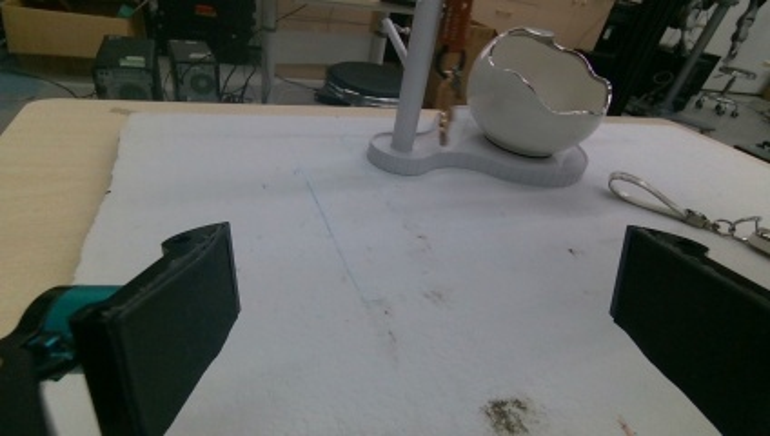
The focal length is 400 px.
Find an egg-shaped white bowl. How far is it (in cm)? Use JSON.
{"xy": [547, 86], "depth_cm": 42.1}
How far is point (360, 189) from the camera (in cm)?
31.6
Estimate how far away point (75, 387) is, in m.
0.153
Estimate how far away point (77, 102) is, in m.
0.395
